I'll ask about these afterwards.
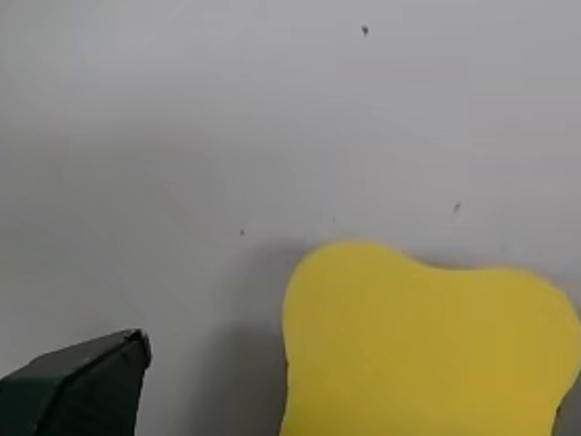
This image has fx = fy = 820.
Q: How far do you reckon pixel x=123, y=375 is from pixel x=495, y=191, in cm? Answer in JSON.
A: {"value_cm": 7.0}
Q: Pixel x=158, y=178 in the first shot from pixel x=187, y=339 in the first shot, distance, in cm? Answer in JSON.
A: {"value_cm": 3.0}
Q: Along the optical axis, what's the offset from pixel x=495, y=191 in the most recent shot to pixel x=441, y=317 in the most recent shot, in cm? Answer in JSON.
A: {"value_cm": -2.5}
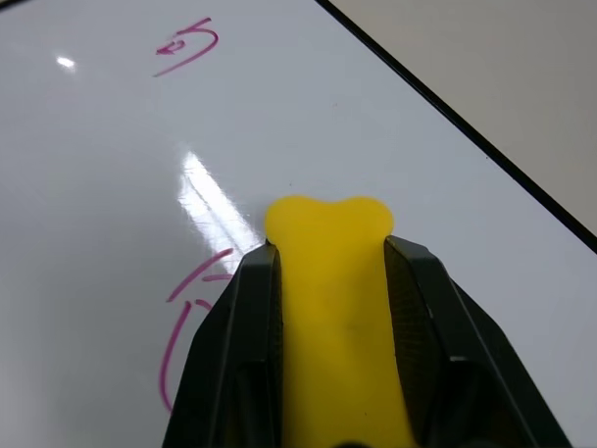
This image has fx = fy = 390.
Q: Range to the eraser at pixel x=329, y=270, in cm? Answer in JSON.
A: {"value_cm": 9.5}
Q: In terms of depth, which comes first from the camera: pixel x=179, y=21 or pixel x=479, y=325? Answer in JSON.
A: {"value": "pixel x=479, y=325"}
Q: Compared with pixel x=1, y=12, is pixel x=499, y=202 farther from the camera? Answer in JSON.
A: {"value": false}
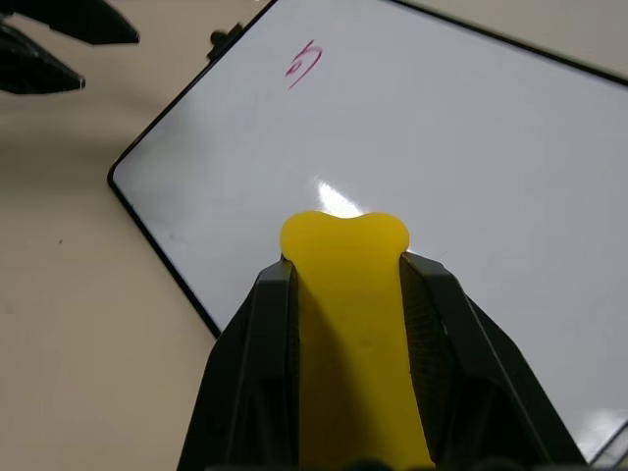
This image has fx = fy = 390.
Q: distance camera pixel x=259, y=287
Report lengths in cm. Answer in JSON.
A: {"value_cm": 8.0}
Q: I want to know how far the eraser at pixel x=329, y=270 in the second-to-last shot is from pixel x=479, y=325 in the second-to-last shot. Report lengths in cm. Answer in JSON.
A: {"value_cm": 3.7}
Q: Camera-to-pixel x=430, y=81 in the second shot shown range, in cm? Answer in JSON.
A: {"value_cm": 15.8}
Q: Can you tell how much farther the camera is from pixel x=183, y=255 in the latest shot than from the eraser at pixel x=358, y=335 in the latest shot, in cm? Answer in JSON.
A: {"value_cm": 11.9}
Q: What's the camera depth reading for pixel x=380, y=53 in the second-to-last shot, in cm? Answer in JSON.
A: {"value_cm": 16.4}
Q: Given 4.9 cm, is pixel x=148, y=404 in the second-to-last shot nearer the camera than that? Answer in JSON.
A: {"value": false}
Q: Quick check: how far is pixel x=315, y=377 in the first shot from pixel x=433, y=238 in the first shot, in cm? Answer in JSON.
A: {"value_cm": 3.6}
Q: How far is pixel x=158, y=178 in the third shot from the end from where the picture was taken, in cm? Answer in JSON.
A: {"value_cm": 13.6}
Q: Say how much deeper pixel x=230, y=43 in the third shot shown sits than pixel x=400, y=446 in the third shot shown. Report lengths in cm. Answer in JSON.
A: {"value_cm": 17.3}
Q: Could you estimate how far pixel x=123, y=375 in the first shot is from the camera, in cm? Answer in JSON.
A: {"value_cm": 9.0}
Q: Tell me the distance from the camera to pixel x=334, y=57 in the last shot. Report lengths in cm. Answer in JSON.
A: {"value_cm": 22.3}
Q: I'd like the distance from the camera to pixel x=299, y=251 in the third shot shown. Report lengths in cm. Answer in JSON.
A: {"value_cm": 9.9}
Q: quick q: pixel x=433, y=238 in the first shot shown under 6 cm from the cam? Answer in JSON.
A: {"value": false}
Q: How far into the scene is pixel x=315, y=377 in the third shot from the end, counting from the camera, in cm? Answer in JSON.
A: {"value_cm": 10.3}
